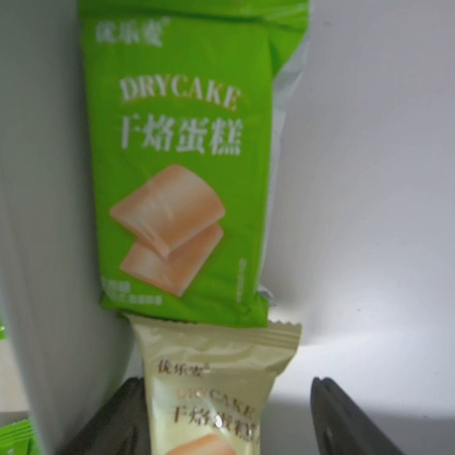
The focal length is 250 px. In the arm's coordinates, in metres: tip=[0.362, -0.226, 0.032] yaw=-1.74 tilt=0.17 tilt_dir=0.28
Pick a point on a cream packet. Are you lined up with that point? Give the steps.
Cream packet: pixel (211, 397)
Where the gripper would land: (218, 380)
Error right in the image: about 0.000 m
Error up in the image: about 0.013 m (measured in the arm's xy plane; from this camera angle, the point appears below the landing spot)
Image right, in the arm's axes = (cos(yaw), sin(yaw)) = (cos(-1.74), sin(-1.74)) = (-0.168, -0.986)
Image up, in the arm's axes = (-sin(yaw), cos(yaw)) = (0.986, -0.168)
Move = error right * image right + error up * image up = 0.000 * (-0.168, -0.986) + 0.013 * (0.986, -0.168) = (0.013, -0.002) m
Target = tip + move = (0.362, -0.226) + (0.013, -0.002) = (0.375, -0.228) m
Length of the move = sqrt(0.013^2 + (-0.002)^2) = 0.013 m
Lined up (within 0.02 m)? 0.013 < 0.02, so yes
